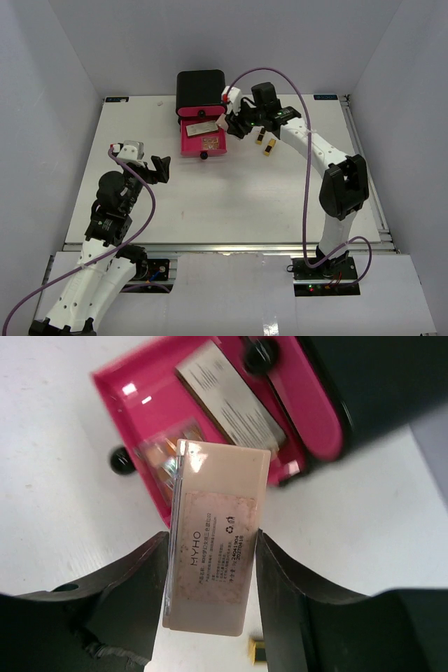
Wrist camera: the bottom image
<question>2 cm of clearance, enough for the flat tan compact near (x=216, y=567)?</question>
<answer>no</answer>
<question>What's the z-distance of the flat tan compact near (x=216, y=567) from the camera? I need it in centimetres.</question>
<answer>approx. 14.0 cm</answer>
